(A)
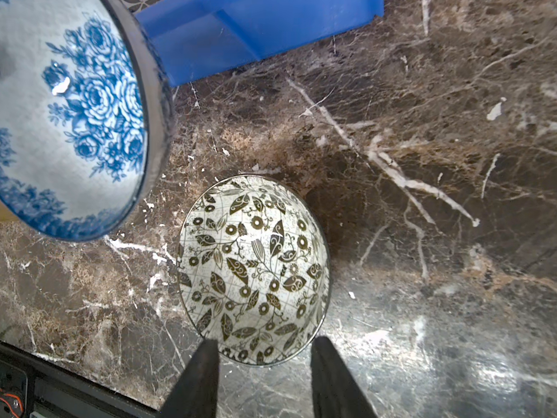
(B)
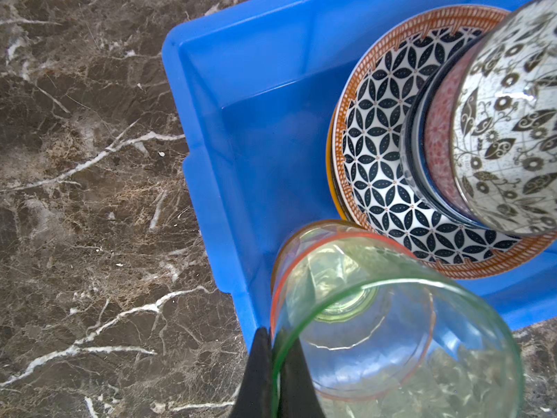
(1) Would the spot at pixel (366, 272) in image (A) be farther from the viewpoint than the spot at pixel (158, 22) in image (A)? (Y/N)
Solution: Y
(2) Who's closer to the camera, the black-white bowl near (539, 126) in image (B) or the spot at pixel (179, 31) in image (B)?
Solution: The black-white bowl near (539, 126) in image (B) is nearer.
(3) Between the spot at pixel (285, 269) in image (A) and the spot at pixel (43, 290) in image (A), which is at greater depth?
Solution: That would be the spot at pixel (43, 290) in image (A).
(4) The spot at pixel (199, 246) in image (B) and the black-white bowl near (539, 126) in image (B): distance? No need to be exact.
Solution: I'd say 0.26 meters.
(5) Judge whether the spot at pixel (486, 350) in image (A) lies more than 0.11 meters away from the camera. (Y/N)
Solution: Y
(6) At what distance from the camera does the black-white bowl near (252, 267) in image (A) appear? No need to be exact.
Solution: Approximately 0.24 meters.
